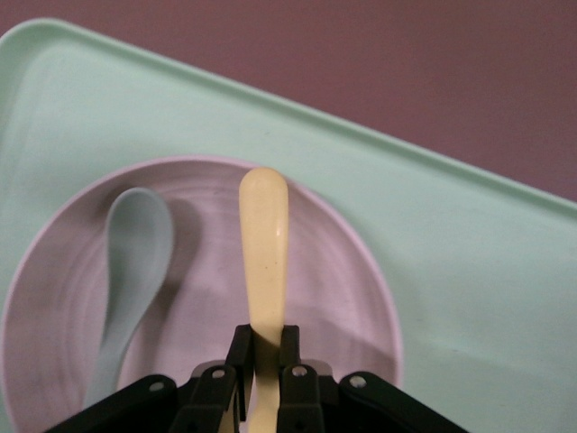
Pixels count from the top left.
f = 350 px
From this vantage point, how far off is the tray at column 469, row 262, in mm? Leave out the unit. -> 185
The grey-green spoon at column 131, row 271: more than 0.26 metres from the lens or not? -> no
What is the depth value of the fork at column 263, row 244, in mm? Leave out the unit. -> 142
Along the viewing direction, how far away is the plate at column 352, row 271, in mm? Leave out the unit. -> 183
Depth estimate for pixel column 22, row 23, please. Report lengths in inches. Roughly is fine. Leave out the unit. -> 8
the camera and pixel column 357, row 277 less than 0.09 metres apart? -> no
